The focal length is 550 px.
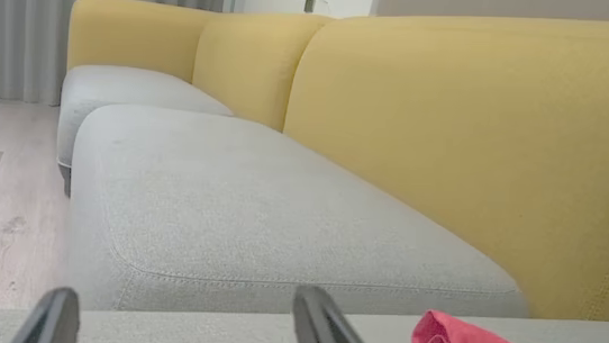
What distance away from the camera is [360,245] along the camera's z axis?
27.64 inches

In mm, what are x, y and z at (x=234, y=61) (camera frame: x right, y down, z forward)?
(-269, -412, 2157)

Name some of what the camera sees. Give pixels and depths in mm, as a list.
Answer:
- yellow backrest (542, 146): 852 mm

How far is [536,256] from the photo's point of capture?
81.7cm

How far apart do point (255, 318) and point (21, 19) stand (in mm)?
3303

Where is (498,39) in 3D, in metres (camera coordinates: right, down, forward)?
(0.306, -0.207, 1.019)

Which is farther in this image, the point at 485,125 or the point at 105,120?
the point at 105,120

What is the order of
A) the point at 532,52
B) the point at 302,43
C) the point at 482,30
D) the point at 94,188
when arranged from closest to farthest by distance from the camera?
the point at 94,188 → the point at 532,52 → the point at 482,30 → the point at 302,43

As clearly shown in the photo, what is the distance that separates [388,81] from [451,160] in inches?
11.78

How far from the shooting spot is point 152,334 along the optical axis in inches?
14.06

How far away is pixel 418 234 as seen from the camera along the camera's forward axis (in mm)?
795

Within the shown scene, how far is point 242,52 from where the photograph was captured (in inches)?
81.63

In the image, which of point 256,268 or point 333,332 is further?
point 256,268

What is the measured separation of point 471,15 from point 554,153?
807 mm

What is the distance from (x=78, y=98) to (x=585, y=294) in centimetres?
142.9

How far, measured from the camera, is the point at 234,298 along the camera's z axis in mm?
573

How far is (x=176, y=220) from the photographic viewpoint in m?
0.65

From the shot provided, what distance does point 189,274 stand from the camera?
0.57 meters
